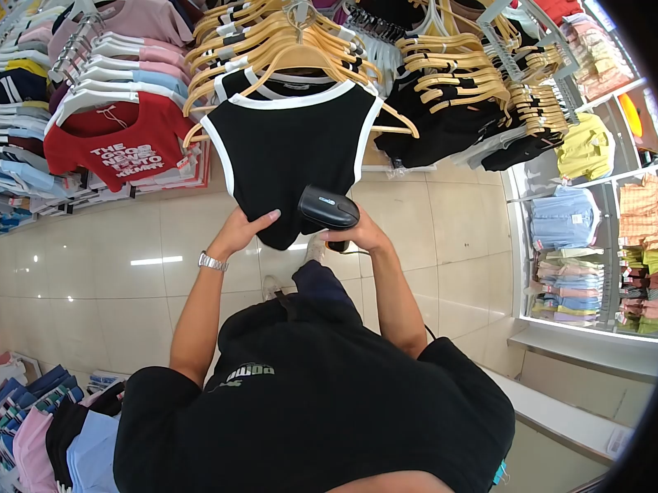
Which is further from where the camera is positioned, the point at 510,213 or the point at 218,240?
the point at 510,213

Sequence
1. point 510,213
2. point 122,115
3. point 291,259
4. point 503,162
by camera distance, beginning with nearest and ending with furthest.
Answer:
point 122,115 → point 503,162 → point 291,259 → point 510,213

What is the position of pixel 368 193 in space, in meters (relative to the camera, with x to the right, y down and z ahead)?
(0.252, -0.326, 1.534)

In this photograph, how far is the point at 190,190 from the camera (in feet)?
3.767

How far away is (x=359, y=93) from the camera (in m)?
0.353

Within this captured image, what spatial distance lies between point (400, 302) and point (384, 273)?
0.063 metres

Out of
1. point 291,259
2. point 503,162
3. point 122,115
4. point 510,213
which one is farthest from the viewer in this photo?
point 510,213

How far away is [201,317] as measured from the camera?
380mm

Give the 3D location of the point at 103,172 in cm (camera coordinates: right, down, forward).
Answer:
(-66.8, -22.8, 50.5)

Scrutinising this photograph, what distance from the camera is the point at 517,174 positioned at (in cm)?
163.3

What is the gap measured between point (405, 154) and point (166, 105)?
2.418ft

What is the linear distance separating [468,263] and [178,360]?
5.784 feet

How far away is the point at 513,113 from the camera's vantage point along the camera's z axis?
666 millimetres

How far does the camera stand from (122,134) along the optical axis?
16.58 inches

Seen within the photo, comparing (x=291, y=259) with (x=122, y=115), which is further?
(x=291, y=259)

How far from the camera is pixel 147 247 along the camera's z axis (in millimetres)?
1152

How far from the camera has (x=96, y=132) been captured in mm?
365

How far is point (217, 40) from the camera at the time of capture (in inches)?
13.72

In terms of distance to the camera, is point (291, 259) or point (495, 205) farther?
point (495, 205)

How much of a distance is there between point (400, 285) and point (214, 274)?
0.339 meters

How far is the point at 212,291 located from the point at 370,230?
296mm

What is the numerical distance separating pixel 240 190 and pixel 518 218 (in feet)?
6.988

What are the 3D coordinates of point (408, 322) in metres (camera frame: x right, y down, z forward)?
(0.153, 0.143, 0.449)
